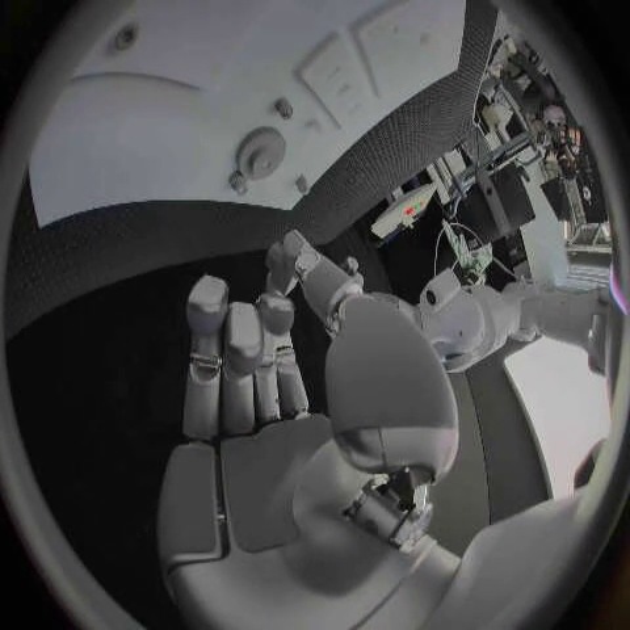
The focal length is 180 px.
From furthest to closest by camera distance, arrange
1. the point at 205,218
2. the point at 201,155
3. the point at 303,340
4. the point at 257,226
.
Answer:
the point at 303,340 > the point at 257,226 > the point at 205,218 > the point at 201,155

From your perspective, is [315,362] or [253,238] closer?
[253,238]

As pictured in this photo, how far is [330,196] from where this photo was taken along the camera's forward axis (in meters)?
0.377

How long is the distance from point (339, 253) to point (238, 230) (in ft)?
4.353

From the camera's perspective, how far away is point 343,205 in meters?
0.461

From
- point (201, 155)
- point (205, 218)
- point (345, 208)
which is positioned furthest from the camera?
point (345, 208)

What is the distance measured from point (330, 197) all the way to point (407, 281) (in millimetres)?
2439

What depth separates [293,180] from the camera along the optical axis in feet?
0.843

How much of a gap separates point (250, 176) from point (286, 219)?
0.196 metres

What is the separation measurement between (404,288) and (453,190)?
1.725 meters

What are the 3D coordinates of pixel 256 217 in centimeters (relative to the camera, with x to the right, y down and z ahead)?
(-10.0, -14.6, 30.2)

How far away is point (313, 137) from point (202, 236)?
0.211 meters

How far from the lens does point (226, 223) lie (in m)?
0.265

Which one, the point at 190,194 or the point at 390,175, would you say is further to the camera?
the point at 390,175

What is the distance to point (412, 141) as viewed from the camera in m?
0.285

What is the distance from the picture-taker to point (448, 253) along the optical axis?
6.297ft

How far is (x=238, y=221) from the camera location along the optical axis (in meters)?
0.278

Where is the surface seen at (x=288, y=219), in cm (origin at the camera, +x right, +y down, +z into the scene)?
(-5.0, -17.3, 37.8)

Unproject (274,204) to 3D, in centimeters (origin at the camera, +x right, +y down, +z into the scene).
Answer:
(-6.4, -16.0, 29.2)

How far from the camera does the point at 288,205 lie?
31.7cm

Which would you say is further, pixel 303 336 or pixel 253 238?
pixel 303 336

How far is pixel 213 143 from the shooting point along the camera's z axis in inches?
5.10

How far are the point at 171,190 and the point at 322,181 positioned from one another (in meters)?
0.265
